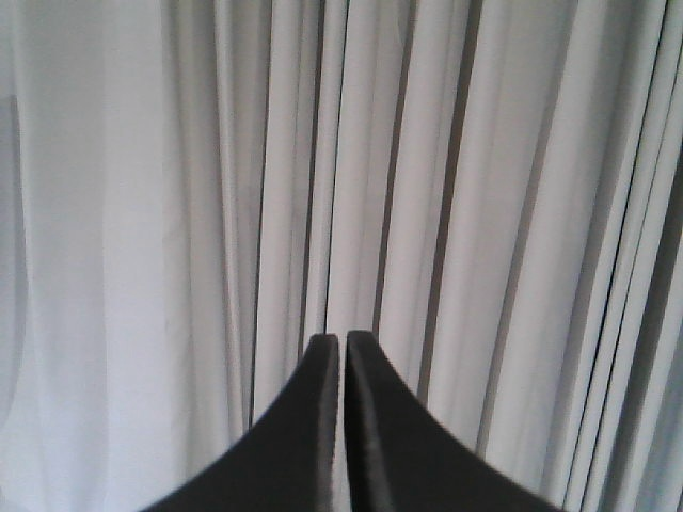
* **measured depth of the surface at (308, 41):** 90.4 cm
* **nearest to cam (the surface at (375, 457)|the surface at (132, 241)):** the surface at (375, 457)
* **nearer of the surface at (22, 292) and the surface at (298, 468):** the surface at (298, 468)
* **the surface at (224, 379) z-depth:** 104.9 cm
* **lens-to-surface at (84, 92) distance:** 86.3 cm
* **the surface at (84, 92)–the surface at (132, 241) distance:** 25.4 cm
